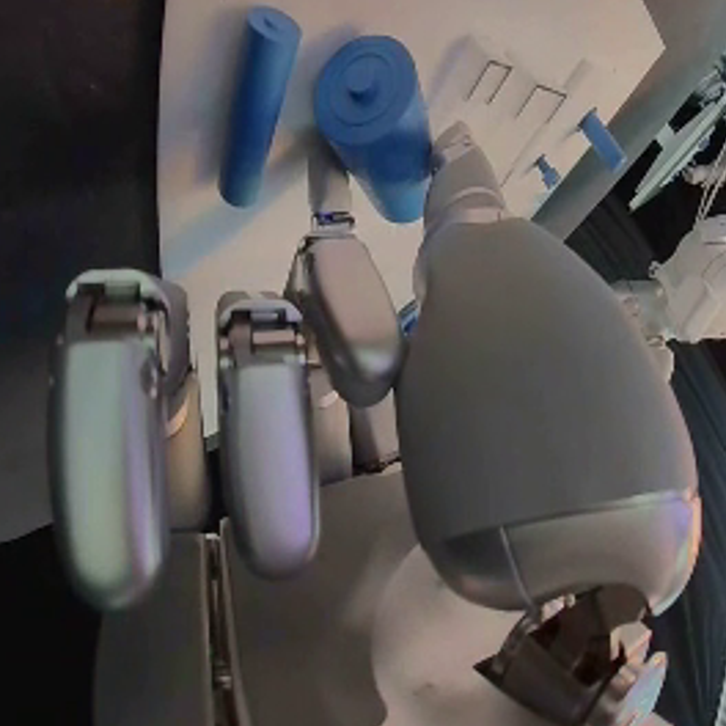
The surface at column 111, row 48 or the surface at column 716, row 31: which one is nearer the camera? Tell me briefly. Going with the surface at column 111, row 48.
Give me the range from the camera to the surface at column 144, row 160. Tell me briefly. Approximately 3.8 inches.
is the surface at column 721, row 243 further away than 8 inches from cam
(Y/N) Y.
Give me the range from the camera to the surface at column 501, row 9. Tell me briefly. 4.3 inches or so.
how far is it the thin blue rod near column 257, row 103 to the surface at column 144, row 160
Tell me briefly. Roughly 1.7 inches in a straight line.
